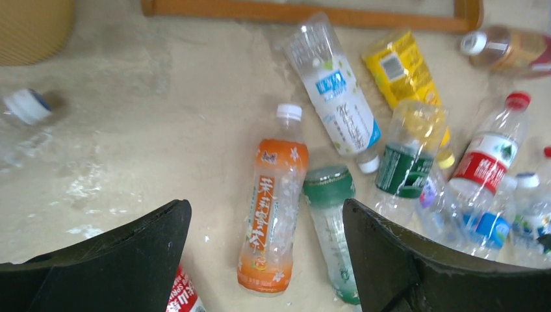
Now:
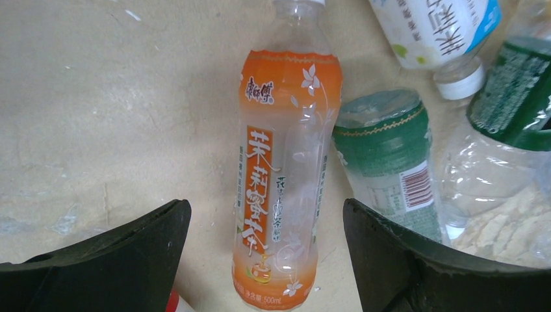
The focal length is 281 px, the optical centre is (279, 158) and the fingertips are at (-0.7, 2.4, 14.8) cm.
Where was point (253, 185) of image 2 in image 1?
[260, 208]
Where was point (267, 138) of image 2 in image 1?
[271, 181]
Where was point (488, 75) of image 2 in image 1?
[381, 161]
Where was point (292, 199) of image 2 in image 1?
[281, 216]
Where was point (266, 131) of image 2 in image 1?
[270, 178]
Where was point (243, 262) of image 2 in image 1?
[249, 259]
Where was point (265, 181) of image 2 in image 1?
[268, 205]
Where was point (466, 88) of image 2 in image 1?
[372, 166]
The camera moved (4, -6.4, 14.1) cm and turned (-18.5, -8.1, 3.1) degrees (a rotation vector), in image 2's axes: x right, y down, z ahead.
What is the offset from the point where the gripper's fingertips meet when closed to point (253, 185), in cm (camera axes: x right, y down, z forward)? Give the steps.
In image 1: (260, 208)
Lens distortion: small
With the camera's turn undone = (260, 208) rotated by (18.5, 8.1, -3.1) degrees = (300, 116)
Parallax in y = 116 - 185 = -69 px
Pixels from centre = 116 - 158 = -42 px
Depth = (focal length * move down - pixels from centre * move ahead) / parallax = (281 * (-6.4) - (-42) * 14.1) / (-69) = (-1798.4 - (-592.2)) / (-69) = -1206.2 / (-69) = 17.5 cm
Right of the camera = (x - centre x) * depth / focal length = (253 - 279) * 17.5 / 281 = -1.6 cm
Down from the camera = (y - centre y) * depth / focal length = (185 - 158) * 17.5 / 281 = 1.7 cm
Offset = (right, down, depth) - fingertips = (-1.6, 1.7, 17.5) - (-0.7, 2.4, 14.8) = (-0.9, -0.7, 2.7) cm
Would the fingertips close on that exact spot? no
